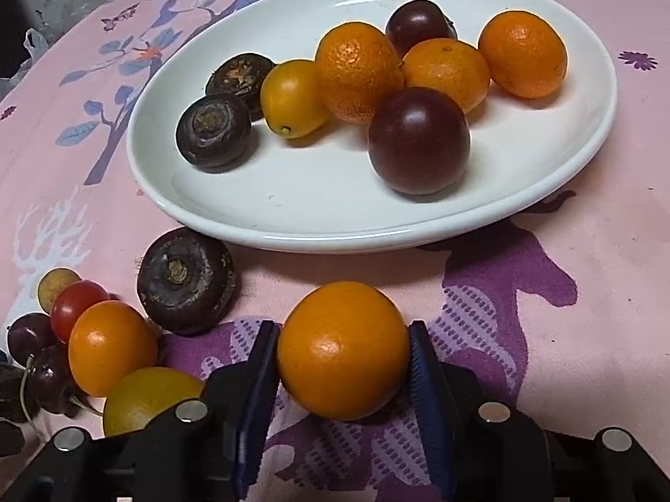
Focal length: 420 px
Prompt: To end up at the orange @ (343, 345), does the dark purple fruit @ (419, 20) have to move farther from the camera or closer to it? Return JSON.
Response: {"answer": "closer"}

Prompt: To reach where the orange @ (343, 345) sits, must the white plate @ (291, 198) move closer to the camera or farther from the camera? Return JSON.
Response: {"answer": "closer"}

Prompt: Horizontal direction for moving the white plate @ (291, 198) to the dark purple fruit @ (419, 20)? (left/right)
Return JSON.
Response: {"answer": "right"}

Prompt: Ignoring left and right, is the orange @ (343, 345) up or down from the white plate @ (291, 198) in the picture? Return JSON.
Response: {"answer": "down"}

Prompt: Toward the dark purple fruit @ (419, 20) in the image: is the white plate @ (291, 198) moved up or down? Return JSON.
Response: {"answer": "up"}

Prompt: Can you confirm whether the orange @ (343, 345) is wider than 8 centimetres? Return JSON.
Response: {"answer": false}

